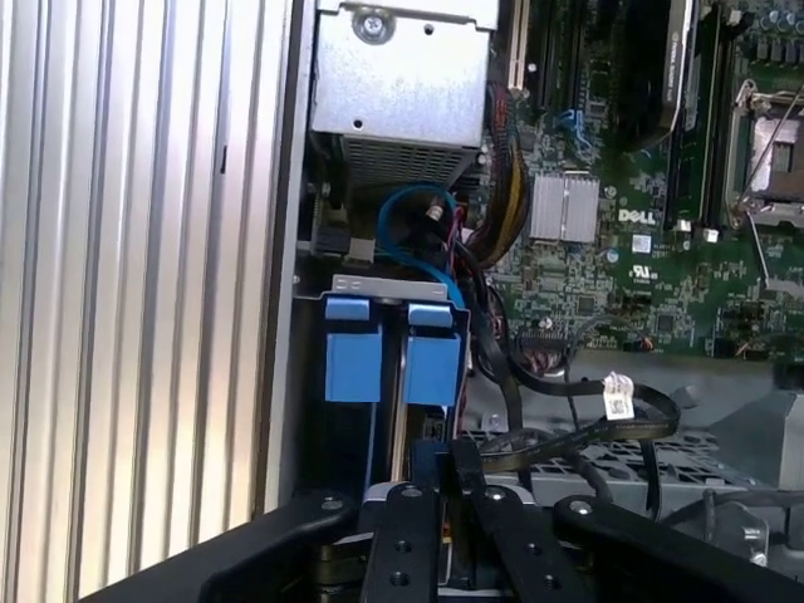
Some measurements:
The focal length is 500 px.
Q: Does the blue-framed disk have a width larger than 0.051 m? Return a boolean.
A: False
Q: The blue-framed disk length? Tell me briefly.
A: Somewhere around 0.039 m.
